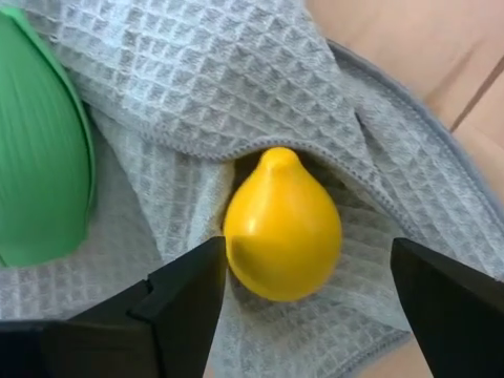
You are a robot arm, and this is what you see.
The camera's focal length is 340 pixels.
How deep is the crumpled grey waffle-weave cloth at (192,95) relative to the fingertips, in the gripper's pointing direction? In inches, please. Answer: 1.0 inches.
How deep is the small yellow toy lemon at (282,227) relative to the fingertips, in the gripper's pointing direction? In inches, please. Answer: 0.4 inches.
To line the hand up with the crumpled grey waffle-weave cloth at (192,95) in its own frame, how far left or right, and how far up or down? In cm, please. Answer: Left by 4.0 centimetres / up by 4.7 centimetres.
